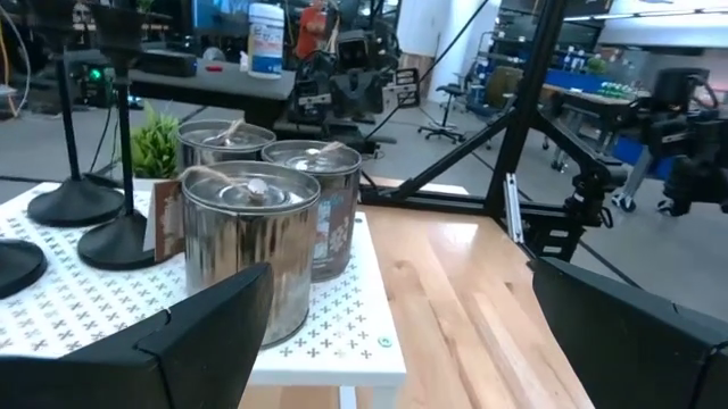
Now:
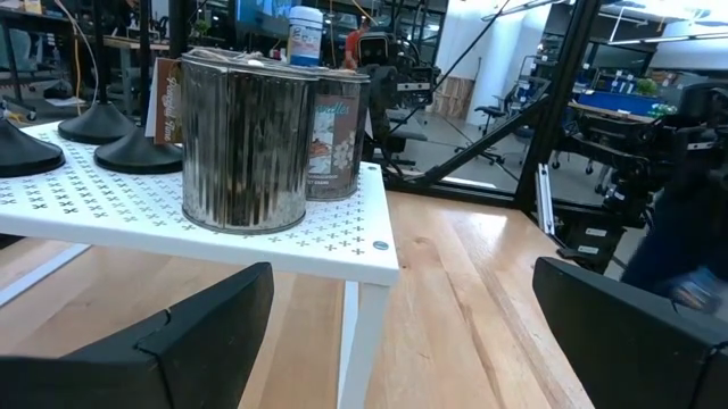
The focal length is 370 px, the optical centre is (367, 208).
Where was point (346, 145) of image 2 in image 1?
[341, 230]
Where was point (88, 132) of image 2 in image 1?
[64, 216]
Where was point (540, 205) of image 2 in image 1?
[509, 214]
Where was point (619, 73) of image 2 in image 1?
[571, 48]
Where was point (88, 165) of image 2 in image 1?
[73, 264]
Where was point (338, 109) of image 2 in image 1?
[333, 201]
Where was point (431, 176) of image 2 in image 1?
[406, 190]
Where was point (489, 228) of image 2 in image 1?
[464, 242]
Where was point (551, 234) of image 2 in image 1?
[520, 243]
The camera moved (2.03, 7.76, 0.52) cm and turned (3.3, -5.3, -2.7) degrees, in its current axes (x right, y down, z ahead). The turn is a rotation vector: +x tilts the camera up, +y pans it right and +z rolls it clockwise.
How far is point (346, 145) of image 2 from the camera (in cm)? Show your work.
Match in image 1: (341, 230)
Lens distortion: small
Corrected for the turn = (341, 230) rotated by (-3.3, 5.3, 2.7) degrees = (374, 251)
Parallax in y = 251 − 145 = 106 px
Pixels from centre = 251 − 208 = 43 px
Depth = (focal length × move down − pixels from centre × move ahead) / parallax = (370 × 7.76 − 43 × 0.52) / 106 = (2871.2 − 22.36) / 106 = 2848.84 / 106 = 26.9 cm
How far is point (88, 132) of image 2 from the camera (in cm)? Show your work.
Match in image 1: (64, 216)
Lens distortion: small
Corrected for the turn = (64, 216) rotated by (-3.3, 5.3, 2.7) degrees = (116, 224)
Parallax in y = 224 − 132 = 92 px
Pixels from centre = 224 − 208 = 16 px
Depth = (focal length × move down − pixels from centre × move ahead) / parallax = (370 × 7.76 − 16 × 0.52) / 92 = (2871.2 − 8.32) / 92 = 2862.88 / 92 = 31.1 cm
